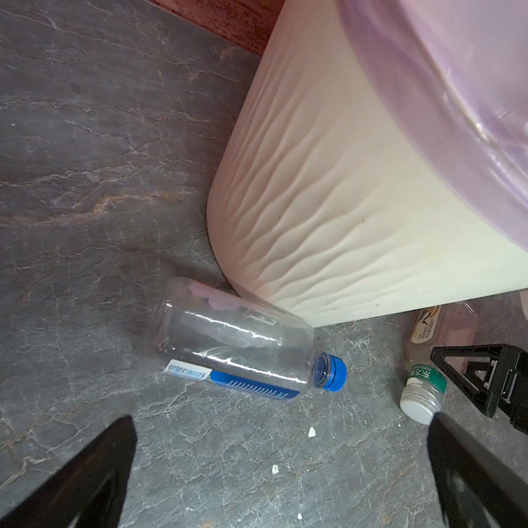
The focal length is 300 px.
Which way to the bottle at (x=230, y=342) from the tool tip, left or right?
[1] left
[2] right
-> 1
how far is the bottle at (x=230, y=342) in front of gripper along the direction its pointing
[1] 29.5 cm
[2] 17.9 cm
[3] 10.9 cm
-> 3
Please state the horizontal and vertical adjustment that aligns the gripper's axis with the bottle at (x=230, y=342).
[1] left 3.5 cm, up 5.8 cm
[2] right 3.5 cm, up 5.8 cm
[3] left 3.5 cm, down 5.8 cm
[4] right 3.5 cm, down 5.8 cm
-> 3
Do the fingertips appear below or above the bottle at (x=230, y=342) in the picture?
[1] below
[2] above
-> 1
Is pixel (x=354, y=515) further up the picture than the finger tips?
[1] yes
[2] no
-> 2
